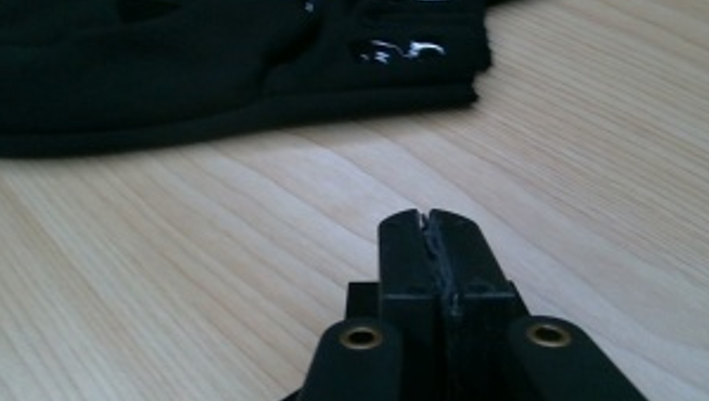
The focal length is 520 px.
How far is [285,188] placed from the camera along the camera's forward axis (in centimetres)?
15.8

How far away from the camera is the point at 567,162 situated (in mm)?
151

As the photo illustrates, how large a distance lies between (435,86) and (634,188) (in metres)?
0.07

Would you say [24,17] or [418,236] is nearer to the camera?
[418,236]

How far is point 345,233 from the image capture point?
0.15 meters

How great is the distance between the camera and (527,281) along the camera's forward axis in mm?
133

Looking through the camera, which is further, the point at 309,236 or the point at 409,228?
the point at 309,236

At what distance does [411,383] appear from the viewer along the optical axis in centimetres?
7.3

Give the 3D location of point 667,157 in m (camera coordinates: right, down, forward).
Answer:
(0.093, -0.013, 0.148)

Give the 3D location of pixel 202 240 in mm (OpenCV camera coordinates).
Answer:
(-44, 12, 151)

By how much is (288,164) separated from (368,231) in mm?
35

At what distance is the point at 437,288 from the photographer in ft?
0.25

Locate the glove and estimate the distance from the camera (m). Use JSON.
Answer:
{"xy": [212, 48], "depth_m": 0.173}

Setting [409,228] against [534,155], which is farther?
[534,155]

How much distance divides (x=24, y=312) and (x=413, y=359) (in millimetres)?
123

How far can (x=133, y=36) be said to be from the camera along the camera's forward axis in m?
0.18

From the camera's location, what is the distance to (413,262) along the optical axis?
8.3cm

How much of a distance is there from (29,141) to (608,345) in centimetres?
18.1
